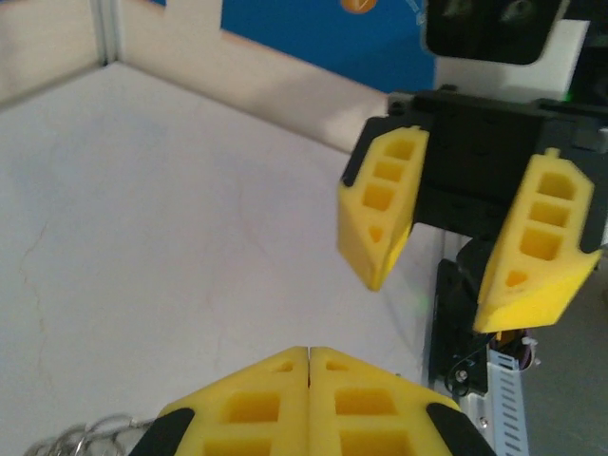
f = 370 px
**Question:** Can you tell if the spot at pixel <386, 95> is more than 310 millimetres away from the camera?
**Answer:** yes

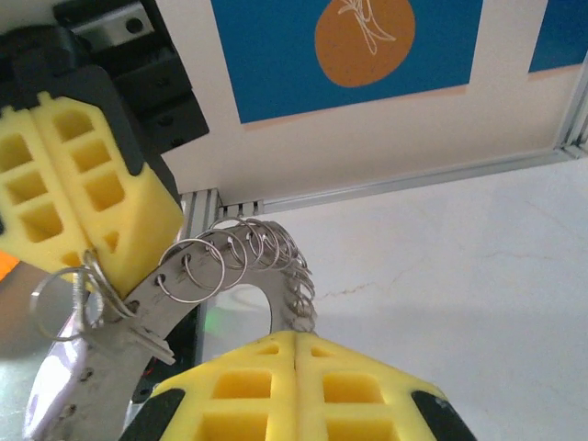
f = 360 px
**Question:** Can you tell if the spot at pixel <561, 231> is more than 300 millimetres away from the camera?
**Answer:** yes

